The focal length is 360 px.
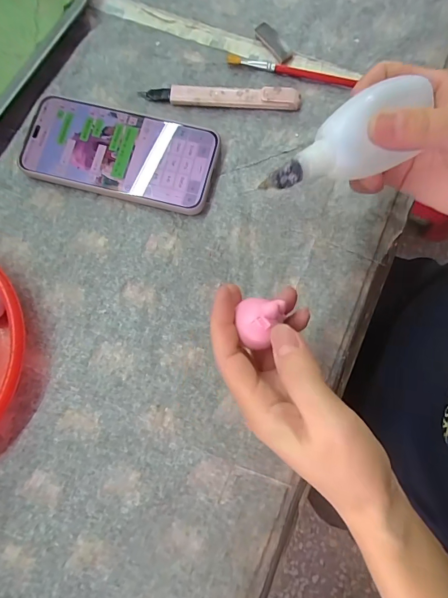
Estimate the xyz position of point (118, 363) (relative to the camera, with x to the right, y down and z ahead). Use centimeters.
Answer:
(-8.2, 4.9, 27.4)

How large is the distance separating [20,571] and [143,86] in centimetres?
39.7

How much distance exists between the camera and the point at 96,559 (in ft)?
0.808

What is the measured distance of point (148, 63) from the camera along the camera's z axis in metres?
0.331

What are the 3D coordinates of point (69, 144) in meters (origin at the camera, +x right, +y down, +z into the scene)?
(-0.132, -0.132, 0.303)

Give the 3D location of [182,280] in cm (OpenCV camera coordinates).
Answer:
(-3.3, -1.5, 28.6)

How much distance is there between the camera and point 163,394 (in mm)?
267

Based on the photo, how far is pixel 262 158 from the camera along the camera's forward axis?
1.000 ft

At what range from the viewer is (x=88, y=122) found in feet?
1.005

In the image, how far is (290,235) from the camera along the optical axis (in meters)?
0.290

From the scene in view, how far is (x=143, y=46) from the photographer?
33.3 cm

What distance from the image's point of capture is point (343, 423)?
158 mm

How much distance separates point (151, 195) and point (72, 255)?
8.2 centimetres

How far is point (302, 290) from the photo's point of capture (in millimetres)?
282

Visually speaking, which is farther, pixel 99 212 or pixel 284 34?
pixel 284 34

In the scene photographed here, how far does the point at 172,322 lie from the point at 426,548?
0.205 metres

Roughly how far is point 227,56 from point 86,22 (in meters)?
0.142

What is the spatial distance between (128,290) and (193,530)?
0.181 meters

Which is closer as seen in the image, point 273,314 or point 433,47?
point 273,314

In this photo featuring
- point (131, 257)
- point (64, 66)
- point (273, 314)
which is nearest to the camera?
point (273, 314)

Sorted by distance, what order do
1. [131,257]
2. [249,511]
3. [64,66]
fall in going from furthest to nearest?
1. [64,66]
2. [131,257]
3. [249,511]

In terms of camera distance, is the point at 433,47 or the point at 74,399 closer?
the point at 74,399

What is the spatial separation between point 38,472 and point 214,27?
1.364 feet
